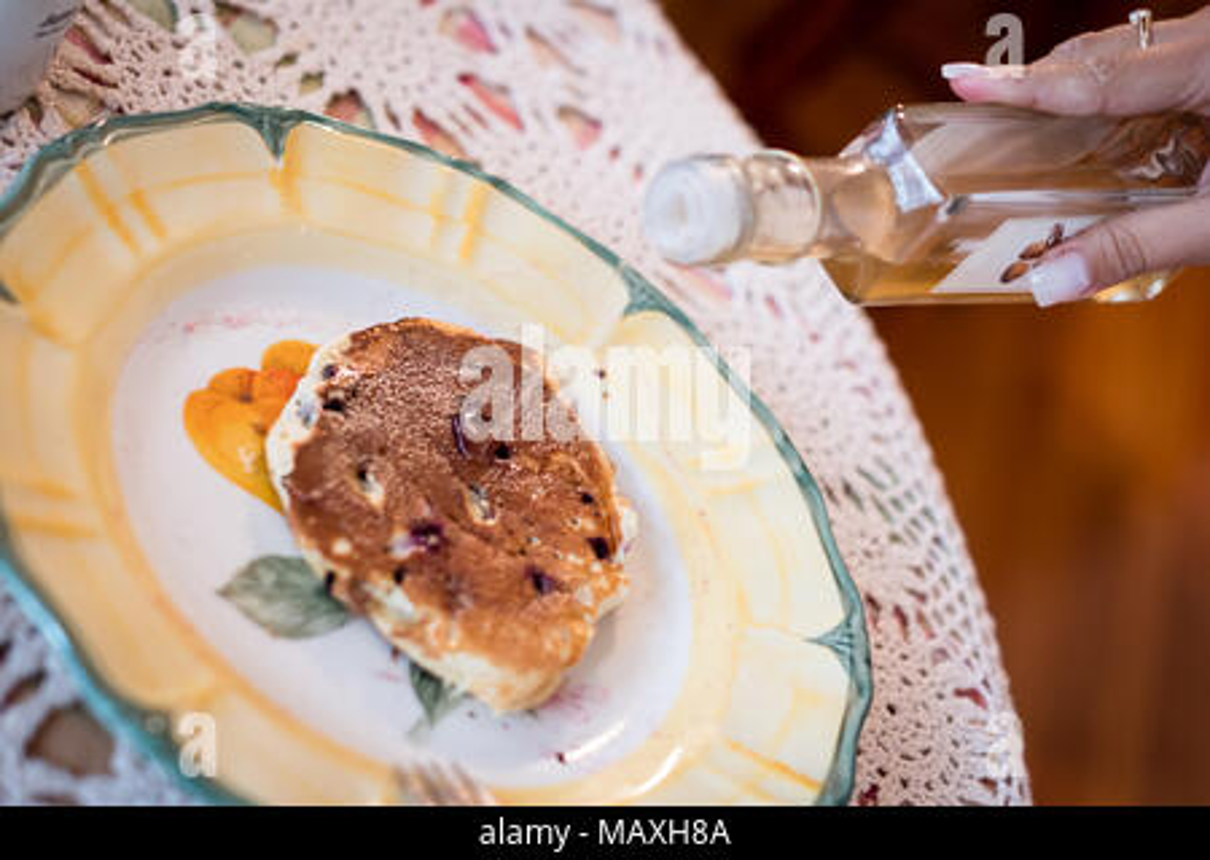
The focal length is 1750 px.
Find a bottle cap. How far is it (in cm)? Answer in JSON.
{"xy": [697, 210], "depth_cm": 43.7}
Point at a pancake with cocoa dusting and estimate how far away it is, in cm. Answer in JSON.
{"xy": [450, 511], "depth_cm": 43.8}
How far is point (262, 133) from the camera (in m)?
0.474
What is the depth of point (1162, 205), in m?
0.516
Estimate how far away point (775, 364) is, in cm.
58.5
